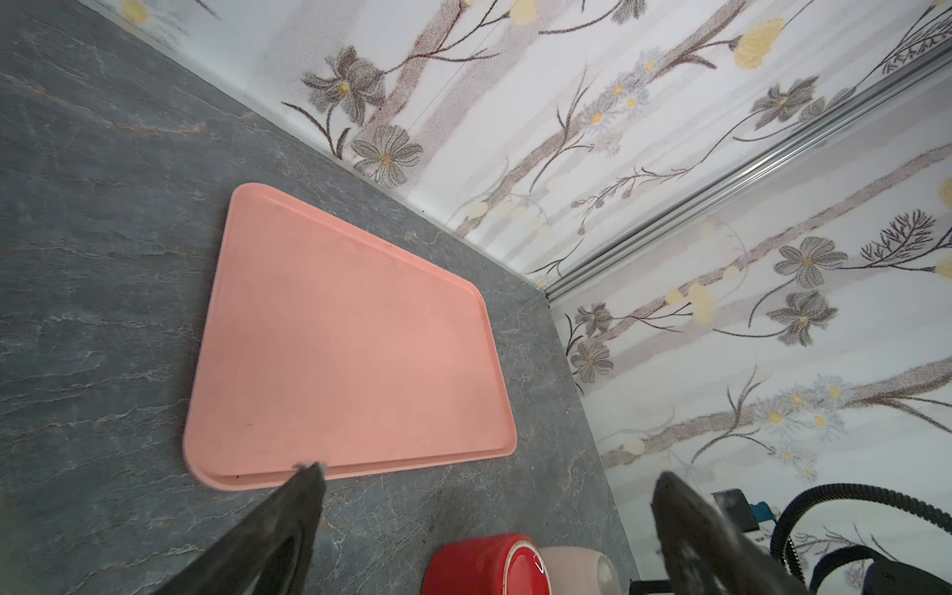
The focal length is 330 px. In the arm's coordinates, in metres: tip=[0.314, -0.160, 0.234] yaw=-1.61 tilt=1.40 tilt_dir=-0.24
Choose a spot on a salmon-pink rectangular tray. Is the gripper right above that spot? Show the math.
Salmon-pink rectangular tray: pixel (348, 375)
Spot straight below the gripper: below the picture
Error right in the picture ≈ 0.047 m
Error up in the picture ≈ 0.161 m
Picture right, in the arm's axes = (cos(yaw), sin(yaw)) = (cos(-1.61), sin(-1.61)) = (-0.039, -0.999)
Picture up, in the arm's axes = (-sin(yaw), cos(yaw)) = (0.999, -0.039)
Move = error right × picture right + error up × picture up = 0.047 × (-0.039, -0.999) + 0.161 × (0.999, -0.039) = (0.159, -0.053) m
Target = tip + move = (0.314, -0.160) + (0.159, -0.053) = (0.473, -0.213) m
Length of the move = √(0.159² + (-0.053)²) = 0.168 m
Lined up (within 0.02 m)? 0.168 ≥ 0.02, so no
